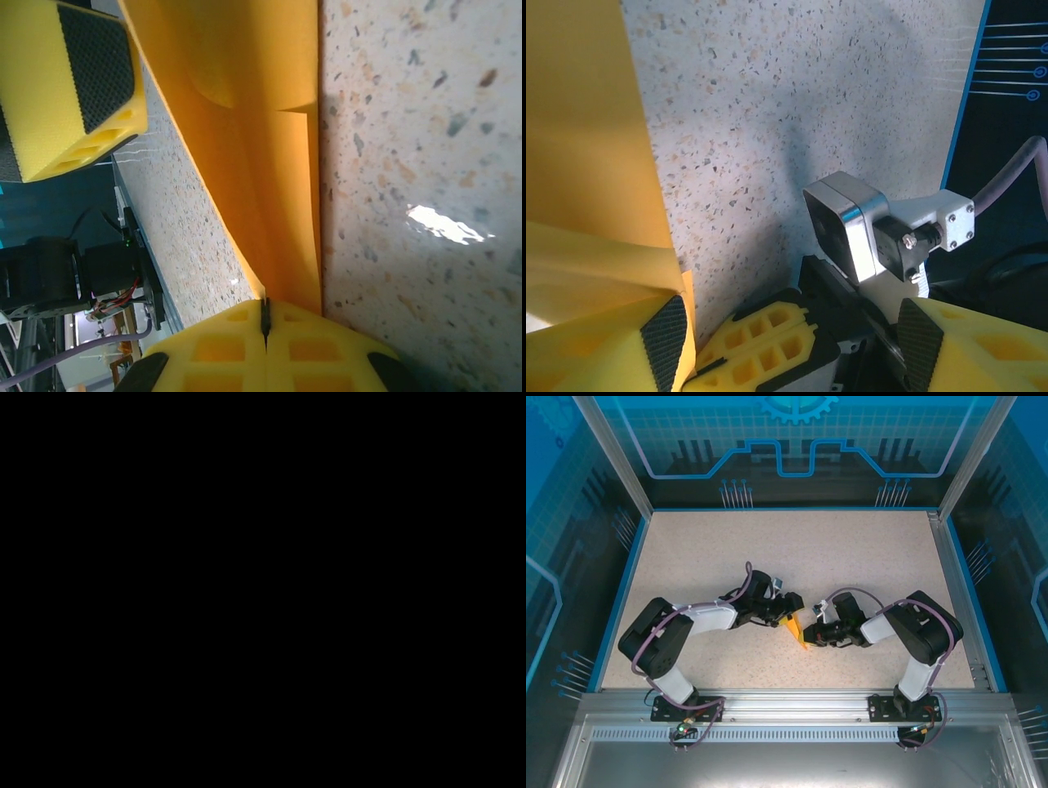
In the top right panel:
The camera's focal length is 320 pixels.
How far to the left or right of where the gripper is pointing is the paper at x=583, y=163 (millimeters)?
Left by 60 millimeters.
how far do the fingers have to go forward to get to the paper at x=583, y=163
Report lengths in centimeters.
Approx. 1.6 centimeters.
